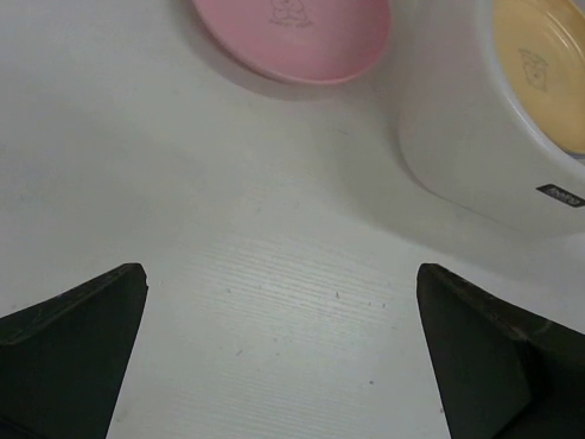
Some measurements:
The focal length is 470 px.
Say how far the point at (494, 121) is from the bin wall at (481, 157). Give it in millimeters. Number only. 44
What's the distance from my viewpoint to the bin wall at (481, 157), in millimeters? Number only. 351
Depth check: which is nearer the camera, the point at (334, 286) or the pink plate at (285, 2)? point at (334, 286)
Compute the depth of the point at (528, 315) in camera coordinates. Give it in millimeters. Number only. 97
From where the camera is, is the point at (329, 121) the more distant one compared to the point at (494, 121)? Yes
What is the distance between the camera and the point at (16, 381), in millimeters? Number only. 81
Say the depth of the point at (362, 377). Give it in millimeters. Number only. 361
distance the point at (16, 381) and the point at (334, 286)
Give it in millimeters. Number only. 304
